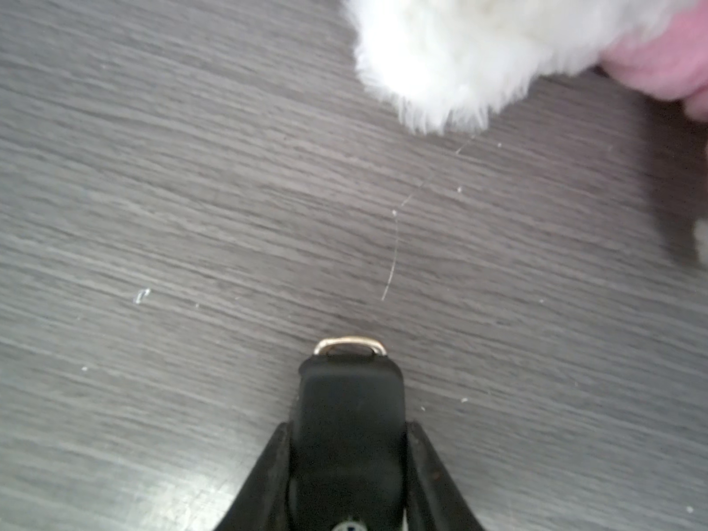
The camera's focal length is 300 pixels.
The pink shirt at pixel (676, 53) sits 73 millimetres from the camera.
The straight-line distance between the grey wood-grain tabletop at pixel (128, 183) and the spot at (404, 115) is 94 millimetres.
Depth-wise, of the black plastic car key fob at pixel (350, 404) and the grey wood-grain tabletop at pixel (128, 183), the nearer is the black plastic car key fob.
